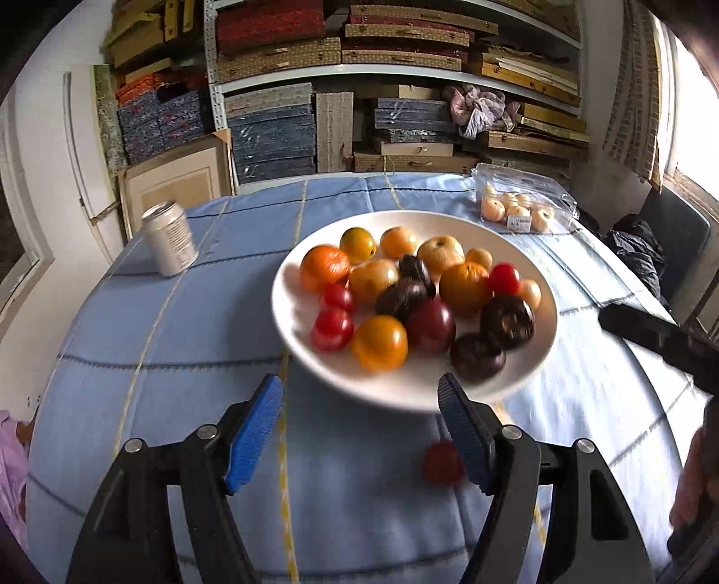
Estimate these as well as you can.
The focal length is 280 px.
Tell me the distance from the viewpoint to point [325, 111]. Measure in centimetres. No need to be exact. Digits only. 100
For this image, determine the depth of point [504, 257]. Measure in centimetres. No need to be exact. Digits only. 28
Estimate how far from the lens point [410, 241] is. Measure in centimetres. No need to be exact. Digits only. 29
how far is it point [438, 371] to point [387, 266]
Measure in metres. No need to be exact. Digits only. 0.09
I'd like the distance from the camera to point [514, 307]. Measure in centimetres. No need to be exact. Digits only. 17
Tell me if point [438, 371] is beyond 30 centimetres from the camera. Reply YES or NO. NO
